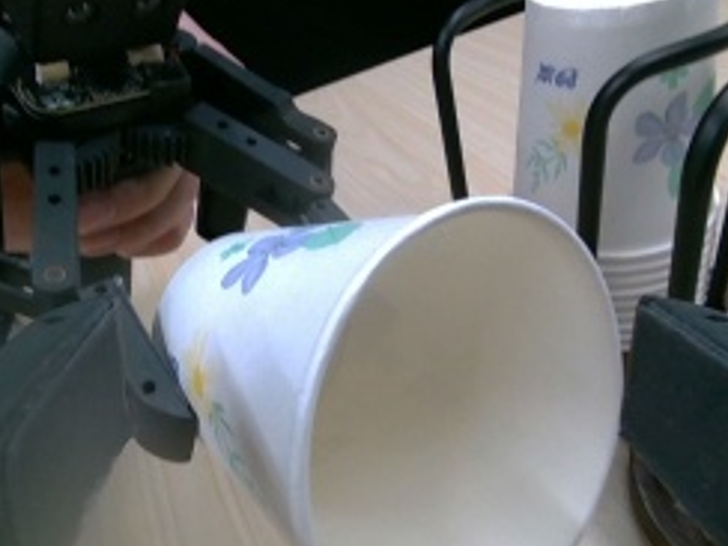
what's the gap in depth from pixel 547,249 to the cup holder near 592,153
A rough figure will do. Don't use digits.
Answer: seven centimetres
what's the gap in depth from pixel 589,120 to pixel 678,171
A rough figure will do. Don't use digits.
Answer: three centimetres
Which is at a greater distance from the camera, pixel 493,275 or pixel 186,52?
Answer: pixel 186,52
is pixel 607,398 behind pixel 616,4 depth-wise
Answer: no
